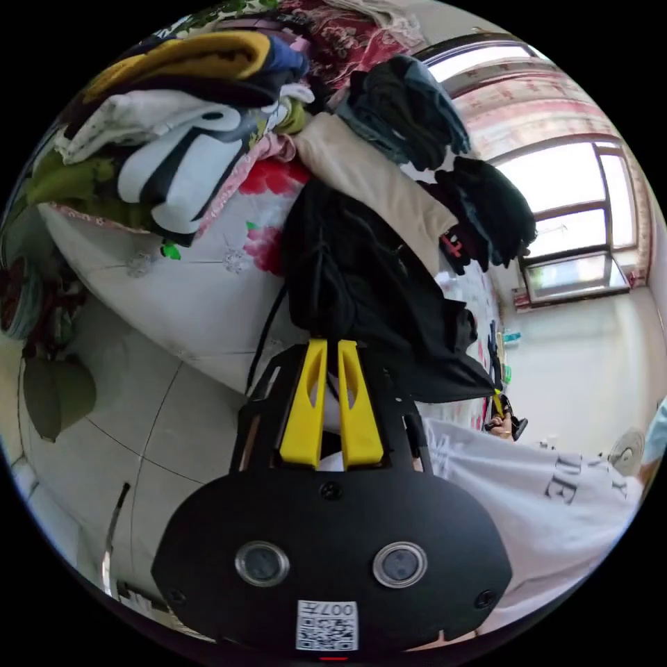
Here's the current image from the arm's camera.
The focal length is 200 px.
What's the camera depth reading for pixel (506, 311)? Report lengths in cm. 164.4 cm
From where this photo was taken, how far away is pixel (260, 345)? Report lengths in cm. 22.9 cm
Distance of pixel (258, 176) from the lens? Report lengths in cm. 23.6 cm
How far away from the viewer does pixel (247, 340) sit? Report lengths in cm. 22.0 cm
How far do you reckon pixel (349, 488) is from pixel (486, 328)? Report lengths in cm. 131.5 cm
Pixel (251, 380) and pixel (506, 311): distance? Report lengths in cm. 244.6 cm
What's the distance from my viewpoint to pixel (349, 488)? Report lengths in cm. 4.7 cm
